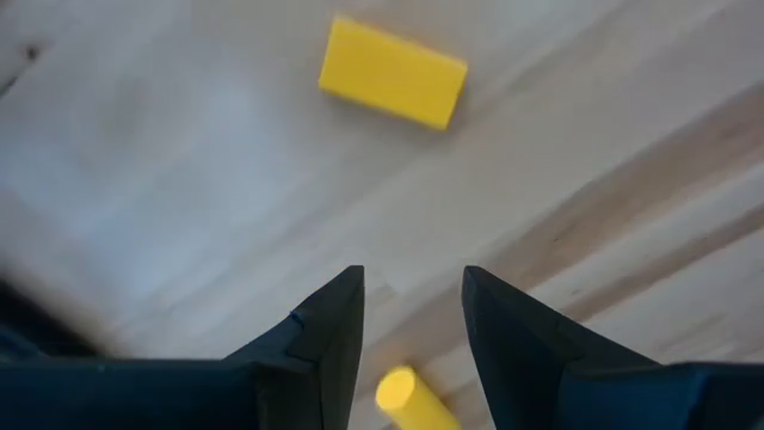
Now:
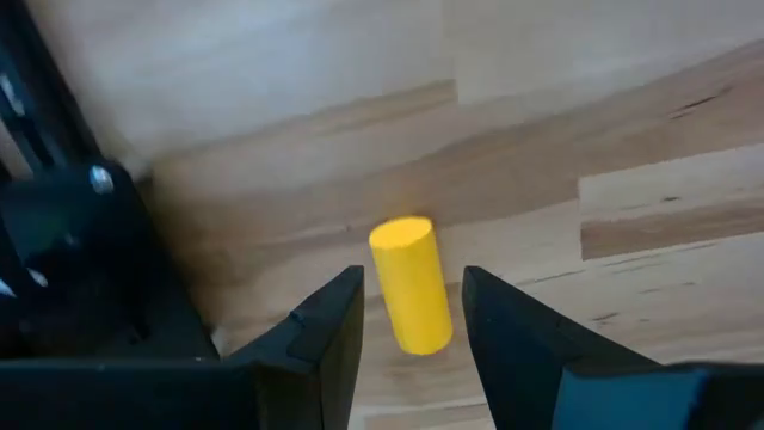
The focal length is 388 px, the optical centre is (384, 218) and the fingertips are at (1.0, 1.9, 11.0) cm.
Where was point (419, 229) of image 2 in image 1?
[407, 386]
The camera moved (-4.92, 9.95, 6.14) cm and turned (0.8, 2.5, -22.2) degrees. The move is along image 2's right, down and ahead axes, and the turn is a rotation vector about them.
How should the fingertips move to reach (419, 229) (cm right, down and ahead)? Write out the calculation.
Same point in image 1: (407, 386)
Lens distortion: small
Corrected for the turn = (407, 386) rotated by (-0.8, -2.5, 22.2) degrees = (324, 386)
Shift in y = 386 - 229 = 157 px
Pixels from centre = 386 - 218 = 168 px
Depth = (focal length * move down - pixels from centre * move ahead) / shift = (388 * 9.95 - 168 * 6.14) / 157 = (3860.6 - 1031.52) / 157 = 2829.08 / 157 = 18.0 cm
Right of the camera = (x - centre x) * depth / focal length = (419 - 384) * 18.0 / 388 = 1.6 cm
Down from the camera = (y - centre y) * depth / focal length = (229 - 218) * 18.0 / 388 = 0.5 cm
Offset = (right, down, depth) - fingertips = (1.6, 0.5, 18.0) - (1.0, 1.9, 11.0) = (0.6, -1.4, 7.0) cm
Would closing now pinch that exact spot? no
